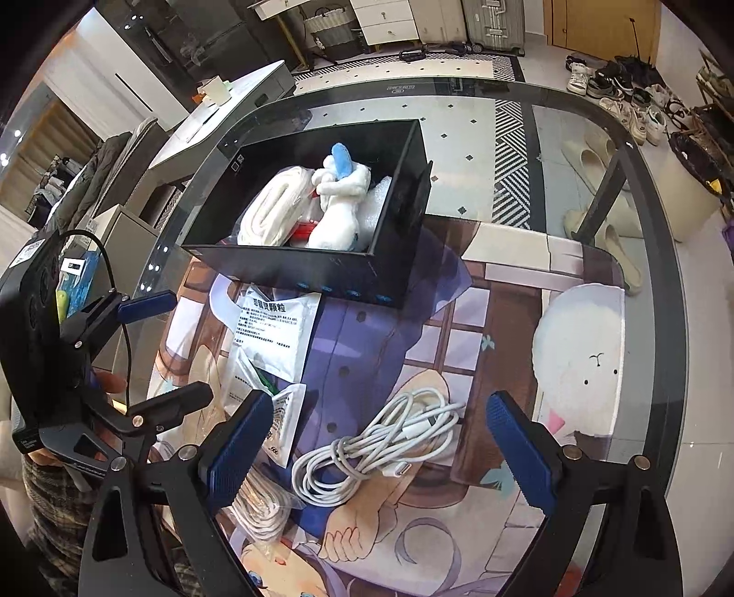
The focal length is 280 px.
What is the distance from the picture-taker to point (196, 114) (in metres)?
0.87

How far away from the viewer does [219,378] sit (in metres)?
0.22

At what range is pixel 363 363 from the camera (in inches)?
7.68

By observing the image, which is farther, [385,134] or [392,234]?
[385,134]

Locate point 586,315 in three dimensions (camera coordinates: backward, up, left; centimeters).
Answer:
(-16.3, 0.2, -14.8)

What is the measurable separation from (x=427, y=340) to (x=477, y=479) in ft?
0.33

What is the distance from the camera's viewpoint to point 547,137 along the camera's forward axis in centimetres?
72.2

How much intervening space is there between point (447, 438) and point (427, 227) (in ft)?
0.51

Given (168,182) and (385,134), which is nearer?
(385,134)

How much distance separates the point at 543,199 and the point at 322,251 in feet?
2.55

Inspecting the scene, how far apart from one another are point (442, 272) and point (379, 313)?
56 millimetres

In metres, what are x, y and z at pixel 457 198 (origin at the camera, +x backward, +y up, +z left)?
(-0.730, 0.341, -0.219)

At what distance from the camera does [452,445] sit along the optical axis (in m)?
0.16

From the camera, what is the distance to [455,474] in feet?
0.51

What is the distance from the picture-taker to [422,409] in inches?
6.65

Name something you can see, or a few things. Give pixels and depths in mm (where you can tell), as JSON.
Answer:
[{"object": "coiled white cable", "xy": [381, 450]}, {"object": "printed mat", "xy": [504, 349], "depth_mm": 173}, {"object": "bagged white rope", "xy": [271, 211]}, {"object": "black box", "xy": [330, 271], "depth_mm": 166}, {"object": "white plush toy", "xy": [340, 206], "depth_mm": 186}]

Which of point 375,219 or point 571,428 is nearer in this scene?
point 571,428

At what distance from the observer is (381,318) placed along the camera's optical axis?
0.663 feet
